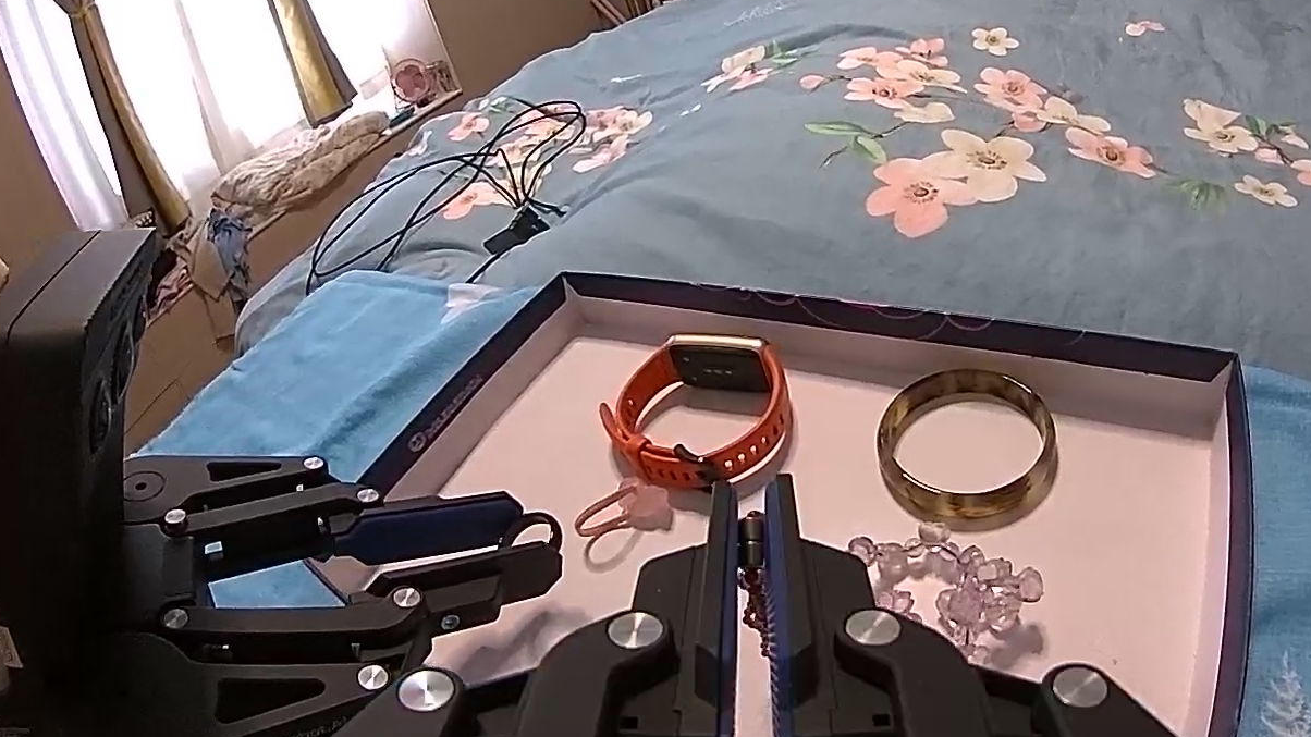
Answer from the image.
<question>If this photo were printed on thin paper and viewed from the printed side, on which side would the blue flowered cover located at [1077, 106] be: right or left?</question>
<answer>Right</answer>
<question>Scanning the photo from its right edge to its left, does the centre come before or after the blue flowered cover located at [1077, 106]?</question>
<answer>After</answer>
